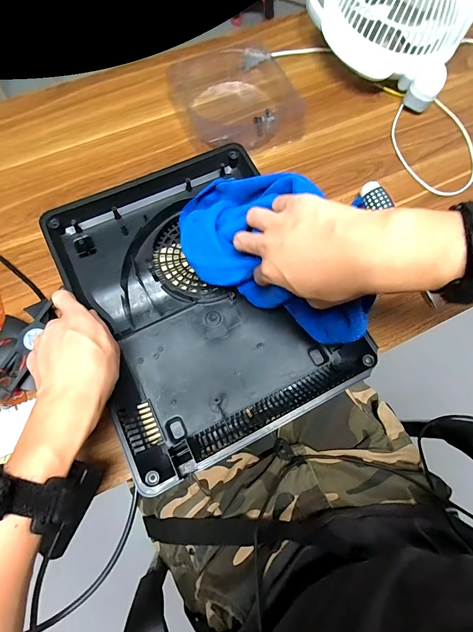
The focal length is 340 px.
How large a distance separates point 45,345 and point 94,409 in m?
0.08

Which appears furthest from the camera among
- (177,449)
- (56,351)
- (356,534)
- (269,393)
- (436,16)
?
(436,16)

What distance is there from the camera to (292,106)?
1.730 feet

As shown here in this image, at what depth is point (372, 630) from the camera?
271mm

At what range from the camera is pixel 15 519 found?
223mm

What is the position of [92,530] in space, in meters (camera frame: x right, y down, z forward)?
(-0.230, 0.343, 0.547)

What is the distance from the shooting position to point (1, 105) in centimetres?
54.9

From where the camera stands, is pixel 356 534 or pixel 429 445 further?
pixel 429 445

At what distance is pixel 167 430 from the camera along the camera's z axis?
1.212 feet

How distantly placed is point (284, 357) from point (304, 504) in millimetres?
268

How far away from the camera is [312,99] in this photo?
1.889ft

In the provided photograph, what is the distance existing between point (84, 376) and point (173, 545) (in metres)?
0.36

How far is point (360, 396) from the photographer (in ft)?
1.92

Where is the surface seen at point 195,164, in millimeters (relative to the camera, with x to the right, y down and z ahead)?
(-57, -209, 471)

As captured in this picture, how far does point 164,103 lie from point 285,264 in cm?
44.0

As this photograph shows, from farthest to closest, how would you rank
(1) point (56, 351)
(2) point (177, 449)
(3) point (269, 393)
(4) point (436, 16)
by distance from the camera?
1. (4) point (436, 16)
2. (3) point (269, 393)
3. (2) point (177, 449)
4. (1) point (56, 351)

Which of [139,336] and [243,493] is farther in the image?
[243,493]

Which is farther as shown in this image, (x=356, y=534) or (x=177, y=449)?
(x=356, y=534)

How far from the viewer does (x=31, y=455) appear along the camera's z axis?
246 mm

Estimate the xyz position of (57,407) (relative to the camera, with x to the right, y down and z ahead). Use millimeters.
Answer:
(-142, 73, 272)

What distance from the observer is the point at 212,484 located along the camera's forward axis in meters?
0.53

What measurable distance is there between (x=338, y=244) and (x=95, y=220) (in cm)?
33.4

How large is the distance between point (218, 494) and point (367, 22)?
2.436 ft
